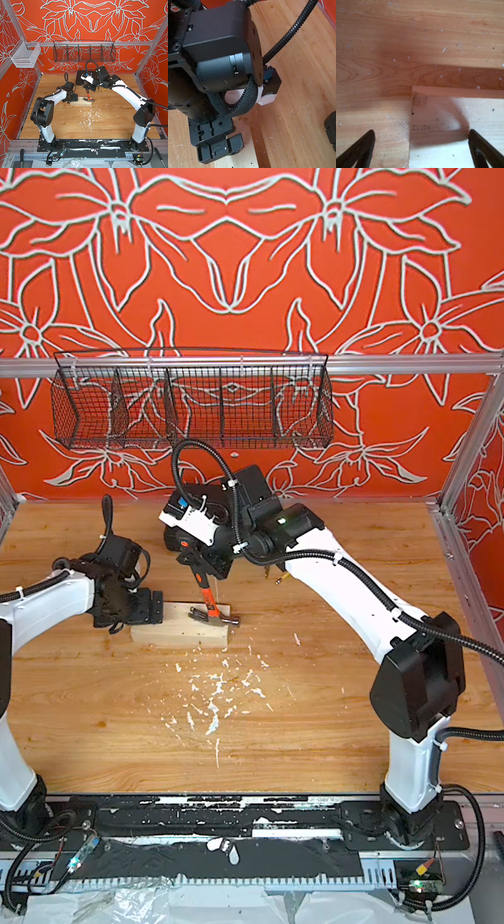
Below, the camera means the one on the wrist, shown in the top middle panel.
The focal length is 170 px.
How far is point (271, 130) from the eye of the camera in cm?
37.7

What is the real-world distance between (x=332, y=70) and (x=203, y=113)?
15.43 inches

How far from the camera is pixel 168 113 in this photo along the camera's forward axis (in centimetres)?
38.4

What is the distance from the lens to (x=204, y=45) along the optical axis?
0.131 metres

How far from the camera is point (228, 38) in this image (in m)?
0.127

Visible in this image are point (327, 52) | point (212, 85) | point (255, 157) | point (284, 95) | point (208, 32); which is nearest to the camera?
point (208, 32)

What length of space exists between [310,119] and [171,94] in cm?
32.2

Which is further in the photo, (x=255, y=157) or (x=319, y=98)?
(x=319, y=98)

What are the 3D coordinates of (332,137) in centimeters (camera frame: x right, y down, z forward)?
(16.7, 10.6, 35.5)

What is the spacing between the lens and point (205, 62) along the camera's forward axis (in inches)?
5.68

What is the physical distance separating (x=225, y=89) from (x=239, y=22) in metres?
0.058

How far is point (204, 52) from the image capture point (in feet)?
0.448

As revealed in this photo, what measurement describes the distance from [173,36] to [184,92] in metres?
0.061

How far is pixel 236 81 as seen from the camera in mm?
152

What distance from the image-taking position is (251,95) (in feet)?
0.519

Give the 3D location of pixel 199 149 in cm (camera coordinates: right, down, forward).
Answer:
(-7.7, 8.9, 23.6)

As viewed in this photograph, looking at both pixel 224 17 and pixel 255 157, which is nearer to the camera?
pixel 224 17

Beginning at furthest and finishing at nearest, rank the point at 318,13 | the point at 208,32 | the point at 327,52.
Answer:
the point at 318,13
the point at 327,52
the point at 208,32

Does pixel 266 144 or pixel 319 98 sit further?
pixel 319 98

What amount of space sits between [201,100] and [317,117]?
29.9 cm

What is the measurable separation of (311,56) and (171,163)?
437 mm

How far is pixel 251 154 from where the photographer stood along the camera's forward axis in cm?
31.0

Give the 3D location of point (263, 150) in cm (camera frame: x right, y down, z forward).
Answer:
(2.4, 13.2, 35.3)
